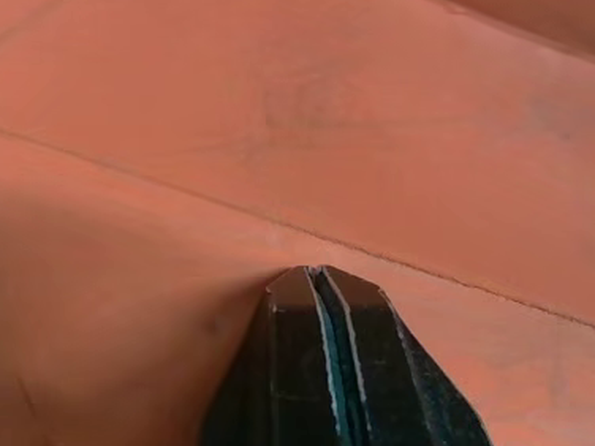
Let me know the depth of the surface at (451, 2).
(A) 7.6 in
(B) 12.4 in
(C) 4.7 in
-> C
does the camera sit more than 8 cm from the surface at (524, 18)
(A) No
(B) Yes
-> B
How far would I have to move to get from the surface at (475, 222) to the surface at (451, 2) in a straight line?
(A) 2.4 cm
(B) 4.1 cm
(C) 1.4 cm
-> B
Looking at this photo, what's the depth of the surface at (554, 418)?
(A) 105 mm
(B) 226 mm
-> A
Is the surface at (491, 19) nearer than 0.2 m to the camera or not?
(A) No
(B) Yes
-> B
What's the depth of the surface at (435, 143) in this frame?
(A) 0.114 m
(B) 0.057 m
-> A
